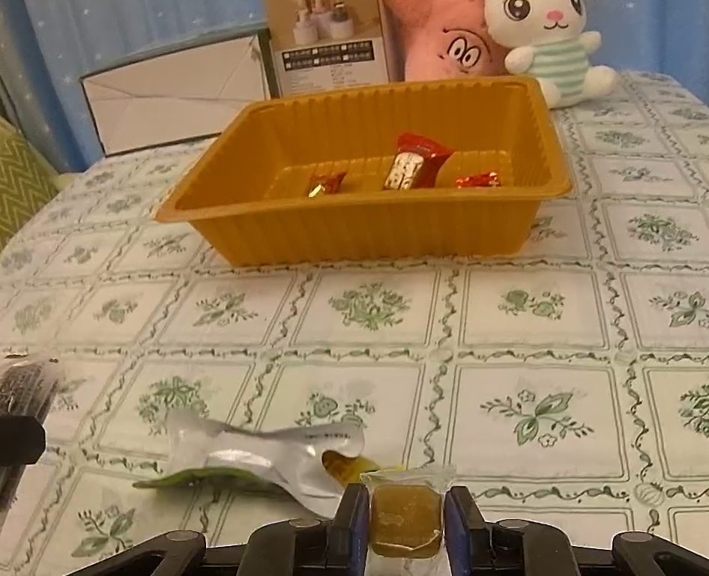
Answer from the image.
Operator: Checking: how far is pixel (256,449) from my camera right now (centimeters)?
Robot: 24.3
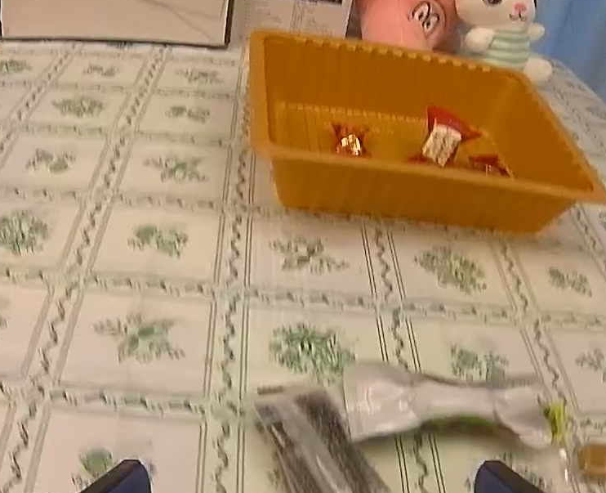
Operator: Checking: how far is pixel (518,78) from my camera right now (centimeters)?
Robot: 56.4
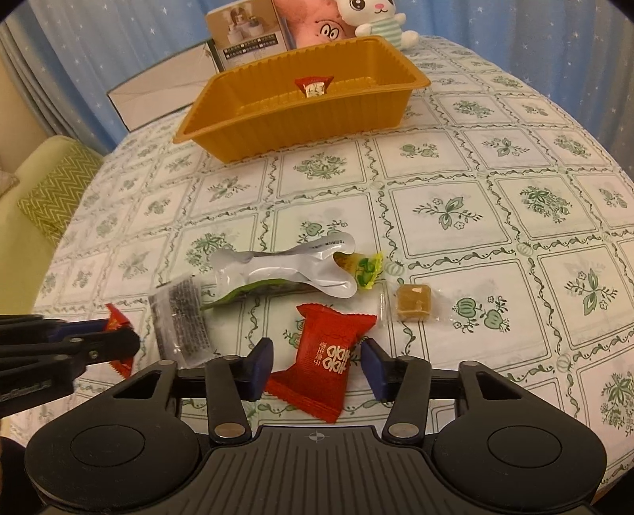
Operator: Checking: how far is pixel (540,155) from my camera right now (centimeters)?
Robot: 22.7
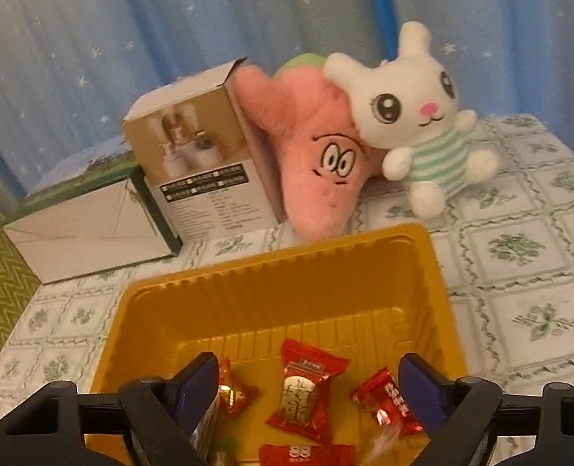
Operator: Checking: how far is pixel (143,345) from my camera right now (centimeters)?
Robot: 33.9
